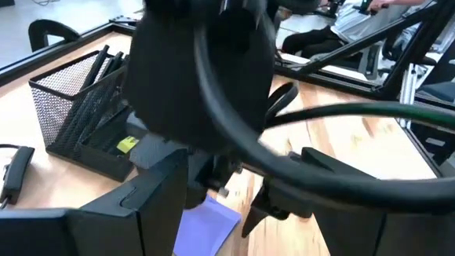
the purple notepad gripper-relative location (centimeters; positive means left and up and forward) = (3, -15, 13)
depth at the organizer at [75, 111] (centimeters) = 27
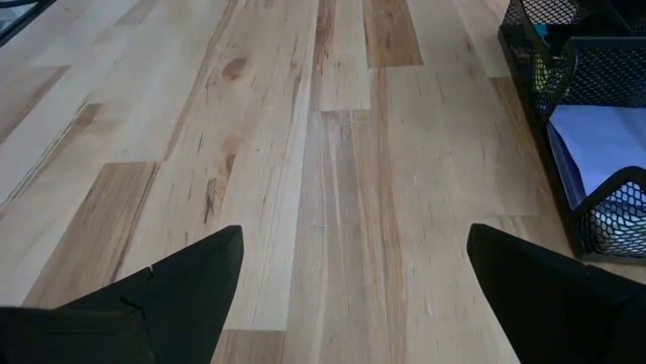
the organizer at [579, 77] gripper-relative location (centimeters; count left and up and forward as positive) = (-13, 5, 10)
